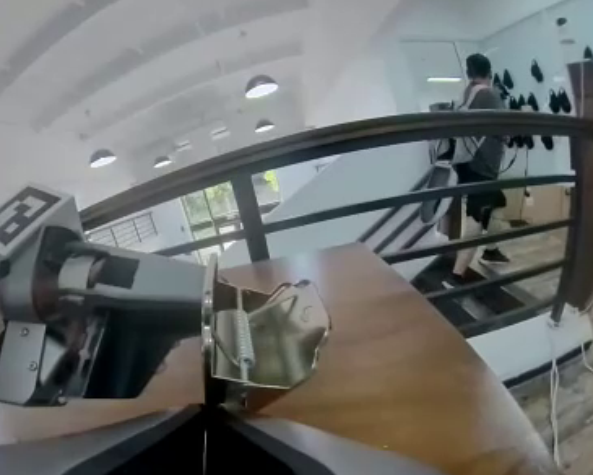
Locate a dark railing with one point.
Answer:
(426, 130)

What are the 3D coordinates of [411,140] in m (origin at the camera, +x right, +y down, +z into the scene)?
(0.343, -0.282, 0.738)

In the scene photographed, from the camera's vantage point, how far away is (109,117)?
13.542 feet

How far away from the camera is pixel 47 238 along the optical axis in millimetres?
102

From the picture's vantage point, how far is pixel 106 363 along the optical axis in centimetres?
11.3

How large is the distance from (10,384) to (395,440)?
0.859ft

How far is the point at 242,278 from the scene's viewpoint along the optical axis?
1.670 ft

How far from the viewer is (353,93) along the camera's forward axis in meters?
3.665

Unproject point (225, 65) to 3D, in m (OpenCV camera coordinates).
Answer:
(-1.129, -3.384, 4.358)

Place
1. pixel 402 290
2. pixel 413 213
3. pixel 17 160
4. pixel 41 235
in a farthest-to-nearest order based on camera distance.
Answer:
pixel 17 160 → pixel 413 213 → pixel 402 290 → pixel 41 235

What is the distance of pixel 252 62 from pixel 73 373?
5.714 meters

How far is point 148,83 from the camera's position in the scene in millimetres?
3923

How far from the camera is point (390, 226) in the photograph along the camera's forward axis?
89.01 inches

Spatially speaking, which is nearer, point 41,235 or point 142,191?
point 41,235

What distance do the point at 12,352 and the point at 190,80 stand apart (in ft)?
18.550

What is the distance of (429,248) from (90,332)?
91.0cm

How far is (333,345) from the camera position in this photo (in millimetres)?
269

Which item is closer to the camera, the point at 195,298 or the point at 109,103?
the point at 195,298
